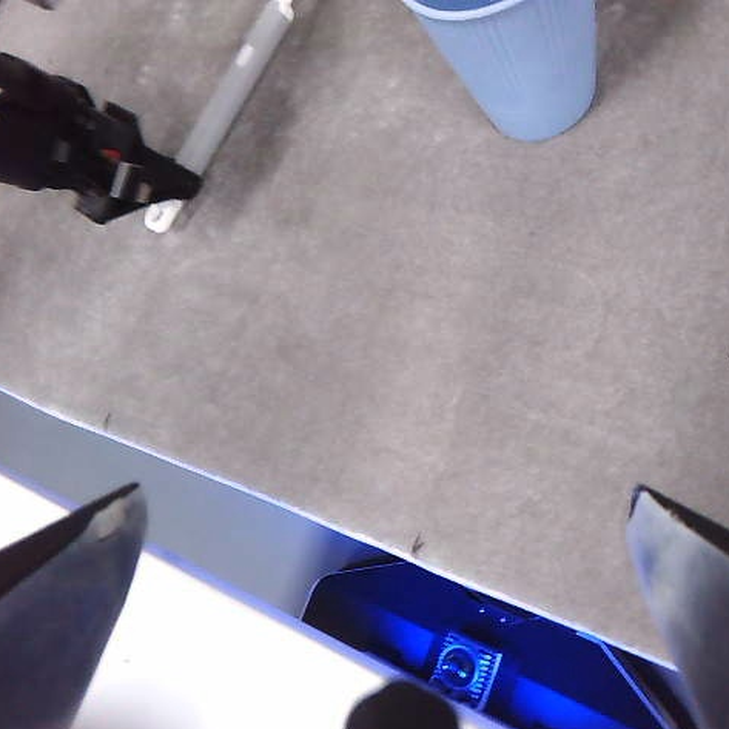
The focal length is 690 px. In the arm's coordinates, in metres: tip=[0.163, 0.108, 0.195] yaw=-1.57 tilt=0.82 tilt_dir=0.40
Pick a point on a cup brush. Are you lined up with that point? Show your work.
Cup brush: pixel (227, 100)
Spot straight below the gripper: (556, 579)
Gap right in the image ≈ -0.187 m
Gap up in the image ≈ 0.303 m
Image right, in the arm's axes = (cos(yaw), sin(yaw)) = (cos(-1.57), sin(-1.57)) = (0.001, -1.000)
Image up, in the arm's axes = (-sin(yaw), cos(yaw)) = (1.000, 0.001)
Move = gap right × image right + gap up × image up = -0.187 × (0.001, -1.000) + 0.303 × (1.000, 0.001) = (0.303, 0.187) m
Goal = tip + move = (0.163, 0.108) + (0.303, 0.187) = (0.466, 0.295) m
Length of the move = √(0.303² + 0.187²) = 0.356 m
Lined up (within 0.02 m)? 0.356 ≥ 0.02, so no
